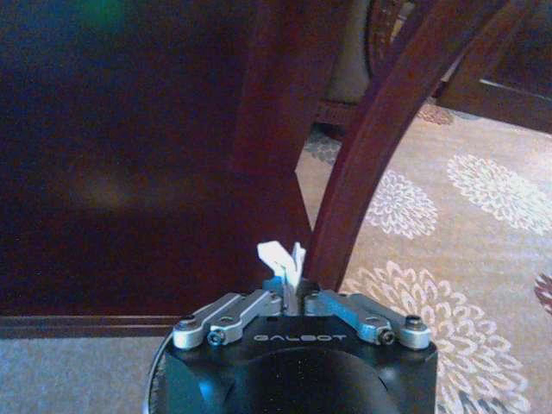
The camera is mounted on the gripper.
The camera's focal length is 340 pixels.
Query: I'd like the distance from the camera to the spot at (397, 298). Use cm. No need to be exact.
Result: 77 cm
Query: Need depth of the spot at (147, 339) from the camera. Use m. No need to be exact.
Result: 0.58 m
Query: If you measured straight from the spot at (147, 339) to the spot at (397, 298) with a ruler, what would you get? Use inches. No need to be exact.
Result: 21 in
